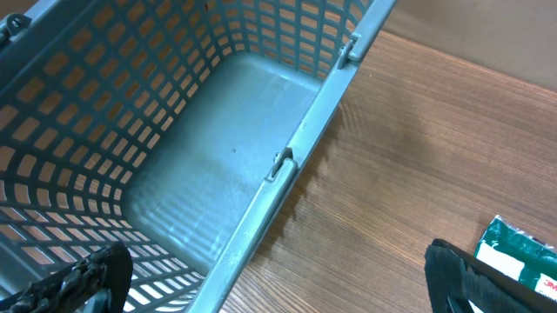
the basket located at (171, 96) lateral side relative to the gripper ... left
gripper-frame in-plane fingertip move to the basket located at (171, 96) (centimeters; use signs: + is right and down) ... -17, 4
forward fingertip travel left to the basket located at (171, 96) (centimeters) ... 37
